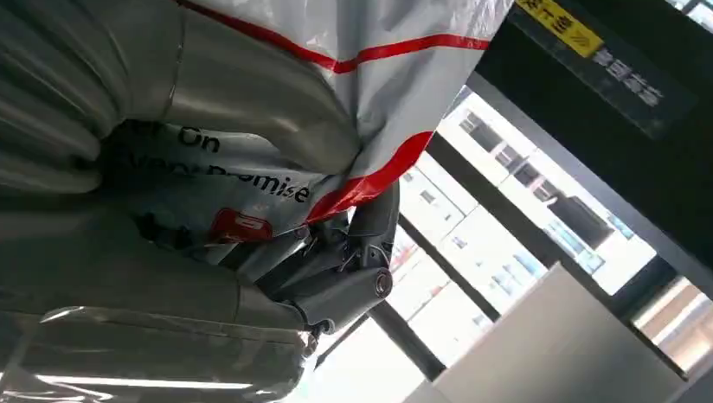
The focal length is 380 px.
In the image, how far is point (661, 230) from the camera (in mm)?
294

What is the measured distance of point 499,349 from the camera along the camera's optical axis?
222.8 cm

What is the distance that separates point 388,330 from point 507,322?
2.810 feet

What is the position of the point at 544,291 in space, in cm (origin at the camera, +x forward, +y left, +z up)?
(228.8, -116.0, -55.2)

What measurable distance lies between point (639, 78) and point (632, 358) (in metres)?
2.480

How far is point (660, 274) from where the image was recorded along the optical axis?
94.45 inches

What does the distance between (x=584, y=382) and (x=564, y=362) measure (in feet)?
0.473

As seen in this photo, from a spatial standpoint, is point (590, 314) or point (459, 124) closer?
point (590, 314)

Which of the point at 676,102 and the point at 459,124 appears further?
the point at 459,124

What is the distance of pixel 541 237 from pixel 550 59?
8.871 ft

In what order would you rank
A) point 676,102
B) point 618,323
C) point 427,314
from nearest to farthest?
point 676,102
point 618,323
point 427,314

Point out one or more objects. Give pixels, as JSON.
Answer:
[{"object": "parcel", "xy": [353, 47]}]

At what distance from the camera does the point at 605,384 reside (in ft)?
6.933

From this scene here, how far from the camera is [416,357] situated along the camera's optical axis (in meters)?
2.654

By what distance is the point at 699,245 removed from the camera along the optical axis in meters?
0.286

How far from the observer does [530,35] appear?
32.9 cm

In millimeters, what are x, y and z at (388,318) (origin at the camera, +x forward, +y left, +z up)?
(2764, -240, -869)

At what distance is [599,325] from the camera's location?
86.50 inches
